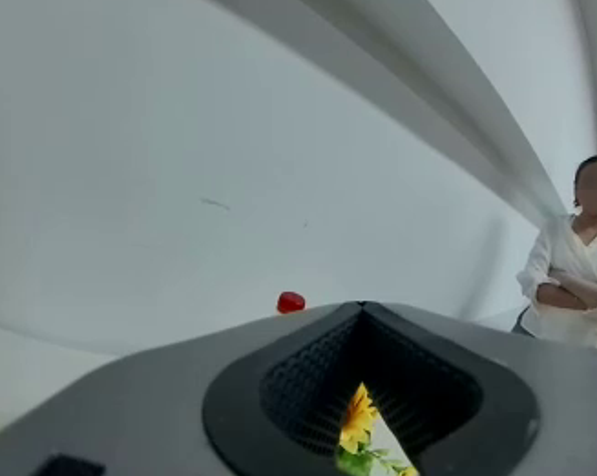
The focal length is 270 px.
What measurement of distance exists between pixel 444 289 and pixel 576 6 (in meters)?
2.092

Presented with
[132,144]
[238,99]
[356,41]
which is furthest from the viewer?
[356,41]

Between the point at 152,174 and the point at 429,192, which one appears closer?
the point at 152,174

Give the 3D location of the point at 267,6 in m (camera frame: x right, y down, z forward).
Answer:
(-0.067, -0.357, 0.343)

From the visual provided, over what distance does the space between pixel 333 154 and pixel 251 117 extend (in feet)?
0.558

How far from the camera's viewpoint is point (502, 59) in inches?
17.18

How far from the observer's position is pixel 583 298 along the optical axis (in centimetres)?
58.2

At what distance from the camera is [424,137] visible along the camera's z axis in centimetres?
60.1

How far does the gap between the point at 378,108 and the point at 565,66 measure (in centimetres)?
122.8

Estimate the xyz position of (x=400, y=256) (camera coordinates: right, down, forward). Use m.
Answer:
(0.261, 0.055, 0.691)

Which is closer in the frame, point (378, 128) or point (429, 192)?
point (378, 128)

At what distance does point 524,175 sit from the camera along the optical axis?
3.064ft

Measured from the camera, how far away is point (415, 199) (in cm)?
65.3

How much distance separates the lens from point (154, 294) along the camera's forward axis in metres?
0.434

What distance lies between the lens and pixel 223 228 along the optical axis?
452 millimetres

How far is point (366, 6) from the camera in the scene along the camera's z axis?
374mm

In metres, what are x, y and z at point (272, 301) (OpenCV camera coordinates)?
(-0.049, 0.122, 0.543)

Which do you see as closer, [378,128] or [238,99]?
[238,99]

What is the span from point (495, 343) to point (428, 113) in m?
0.670

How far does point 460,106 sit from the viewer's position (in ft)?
1.982

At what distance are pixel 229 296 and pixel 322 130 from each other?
0.336 m

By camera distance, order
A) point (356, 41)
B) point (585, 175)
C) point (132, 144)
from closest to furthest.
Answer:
point (132, 144) → point (356, 41) → point (585, 175)

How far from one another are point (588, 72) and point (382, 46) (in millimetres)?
2497
